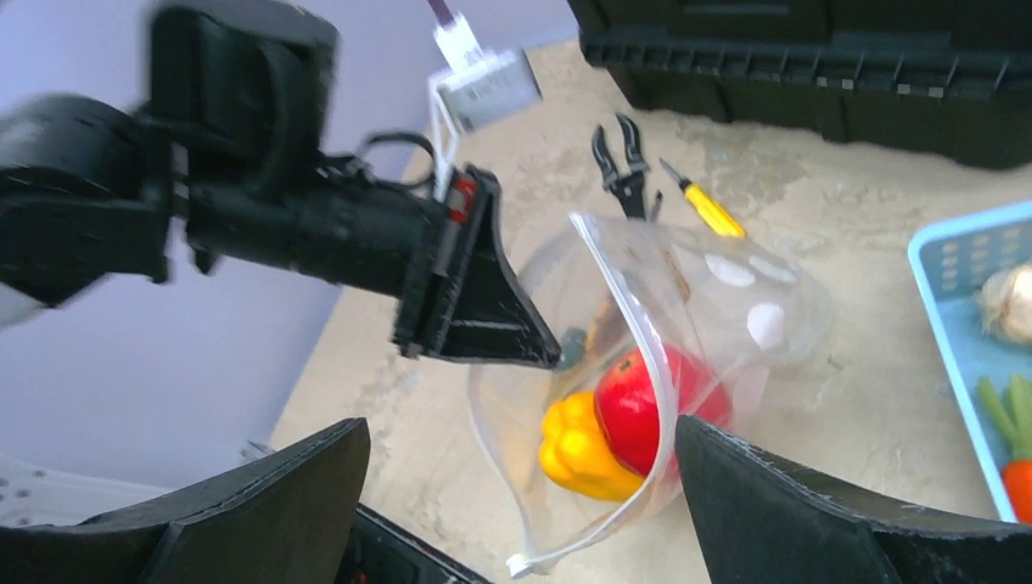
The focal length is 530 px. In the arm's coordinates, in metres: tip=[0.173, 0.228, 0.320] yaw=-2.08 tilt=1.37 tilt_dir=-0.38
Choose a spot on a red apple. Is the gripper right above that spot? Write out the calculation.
Red apple: pixel (624, 396)
Spot straight below the gripper: (765, 561)
Error right in the image ≈ -0.027 m
Error up in the image ≈ 0.073 m
Image right, in the arm's axes = (cos(yaw), sin(yaw)) = (cos(-2.08), sin(-2.08)) = (-0.487, -0.873)
Image up, in the arm's axes = (-sin(yaw), cos(yaw)) = (0.873, -0.487)
Move = error right × image right + error up × image up = -0.027 × (-0.487, -0.873) + 0.073 × (0.873, -0.487) = (0.077, -0.012) m
Goal = tip + move = (0.173, 0.228) + (0.077, -0.012) = (0.250, 0.216) m
Distance to move = √(0.077² + (-0.012)²) = 0.078 m
Lined up (within 0.02 m)? 0.078 ≥ 0.02, so no
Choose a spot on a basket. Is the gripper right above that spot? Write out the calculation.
Basket: pixel (969, 246)
Spot straight below the gripper: (765, 561)
Error right in the image ≈ 0.176 m
Error up in the image ≈ 0.154 m
Image right, in the arm's axes = (cos(yaw), sin(yaw)) = (cos(-2.08), sin(-2.08)) = (-0.487, -0.873)
Image up, in the arm's axes = (-sin(yaw), cos(yaw)) = (0.873, -0.487)
Move = error right × image right + error up × image up = 0.176 × (-0.487, -0.873) + 0.154 × (0.873, -0.487) = (0.049, -0.229) m
Goal = tip + move = (0.173, 0.228) + (0.049, -0.229) = (0.222, -0.001) m
Distance to move = √(0.049² + (-0.229)²) = 0.234 m
Lined up (within 0.02 m)? 0.234 ≥ 0.02, so no
